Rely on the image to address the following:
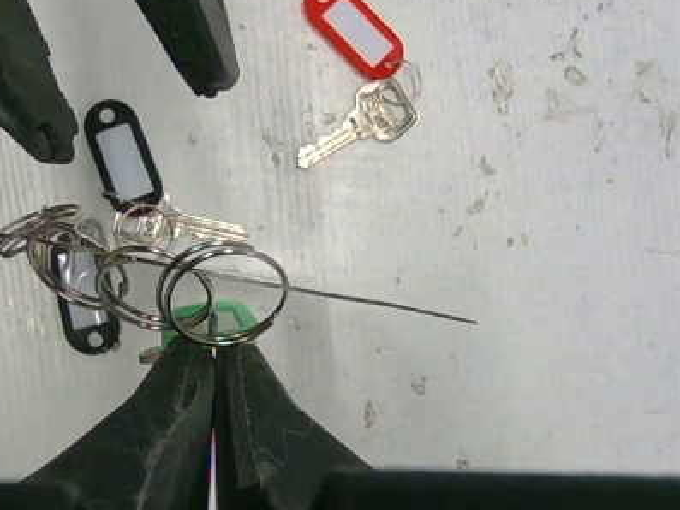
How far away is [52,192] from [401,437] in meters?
0.17

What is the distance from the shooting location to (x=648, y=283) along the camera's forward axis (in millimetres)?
337

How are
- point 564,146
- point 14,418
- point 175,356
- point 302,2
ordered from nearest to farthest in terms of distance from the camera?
point 175,356 → point 14,418 → point 302,2 → point 564,146

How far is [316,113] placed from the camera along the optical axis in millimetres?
308

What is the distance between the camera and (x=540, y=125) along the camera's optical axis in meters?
0.33

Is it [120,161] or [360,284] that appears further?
[360,284]

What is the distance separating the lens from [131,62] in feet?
0.96

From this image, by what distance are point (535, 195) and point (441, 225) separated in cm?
4.2

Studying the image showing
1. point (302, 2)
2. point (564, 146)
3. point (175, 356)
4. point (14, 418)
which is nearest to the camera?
point (175, 356)

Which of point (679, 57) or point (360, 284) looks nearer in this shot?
point (360, 284)

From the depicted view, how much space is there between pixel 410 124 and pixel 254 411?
230mm

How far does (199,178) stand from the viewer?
0.973 ft

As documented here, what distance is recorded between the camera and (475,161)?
0.32 meters

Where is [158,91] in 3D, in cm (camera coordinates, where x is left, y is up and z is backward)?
(7.4, 6.6, -29.4)

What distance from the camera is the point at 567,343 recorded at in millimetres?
328

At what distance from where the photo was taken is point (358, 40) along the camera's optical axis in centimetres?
31.0

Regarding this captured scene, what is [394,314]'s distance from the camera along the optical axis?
1.025 feet

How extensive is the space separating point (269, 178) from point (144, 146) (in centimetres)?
5.2

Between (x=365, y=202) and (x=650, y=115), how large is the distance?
0.425 feet

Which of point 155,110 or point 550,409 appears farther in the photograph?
point 550,409

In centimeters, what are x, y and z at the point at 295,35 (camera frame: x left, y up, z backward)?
(1.9, 9.0, -30.7)

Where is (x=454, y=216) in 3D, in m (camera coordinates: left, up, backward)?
(-0.046, 0.016, -0.319)

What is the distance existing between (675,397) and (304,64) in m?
0.21
